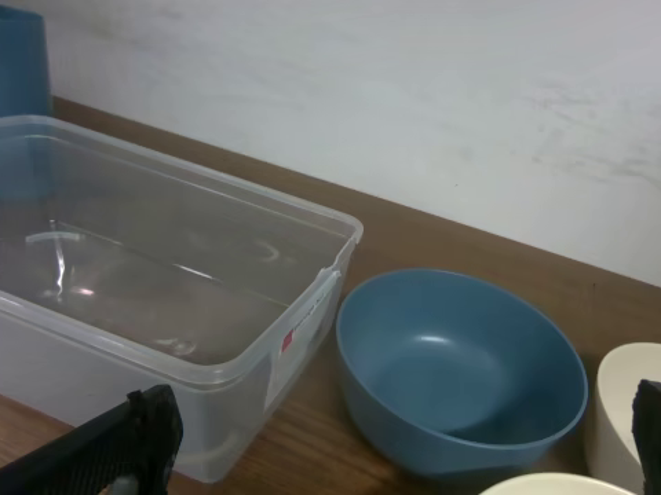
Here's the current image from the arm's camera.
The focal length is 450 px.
<question>From which side should air be blown at the container @ (153, 270) to move it toward the photo's middle, right or left? Answer in JSON.</question>
<answer>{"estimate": "left"}</answer>
<question>In which direction, right or left, would the blue bowl @ (464, 387) travel across the frame if it were brought toward the middle? Answer in JSON.</question>
<answer>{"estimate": "left"}</answer>
